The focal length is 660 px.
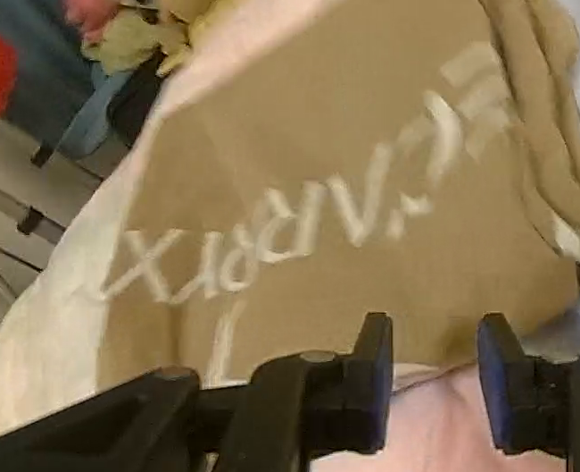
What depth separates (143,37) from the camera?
1.162 metres

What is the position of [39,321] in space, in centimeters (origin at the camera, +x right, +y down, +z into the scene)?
(-19.7, 6.8, 48.9)

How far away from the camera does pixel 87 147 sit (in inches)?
49.48

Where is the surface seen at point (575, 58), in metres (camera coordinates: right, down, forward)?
(0.107, -0.067, 0.227)

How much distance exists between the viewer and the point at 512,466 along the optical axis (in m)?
0.184

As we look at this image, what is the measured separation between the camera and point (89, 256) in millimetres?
462

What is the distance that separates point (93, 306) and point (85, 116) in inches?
38.11

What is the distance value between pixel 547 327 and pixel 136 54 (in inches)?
44.06

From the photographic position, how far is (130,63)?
3.943ft

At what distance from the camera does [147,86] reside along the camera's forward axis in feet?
3.707

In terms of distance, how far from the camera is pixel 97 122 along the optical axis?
1.260 meters

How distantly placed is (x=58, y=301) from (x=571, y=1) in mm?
397

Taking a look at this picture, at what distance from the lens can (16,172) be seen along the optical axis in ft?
3.731

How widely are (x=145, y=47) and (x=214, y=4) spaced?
0.697ft

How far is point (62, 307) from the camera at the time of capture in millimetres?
465

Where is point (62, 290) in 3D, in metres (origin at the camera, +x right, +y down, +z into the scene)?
(-0.171, 0.042, 0.477)
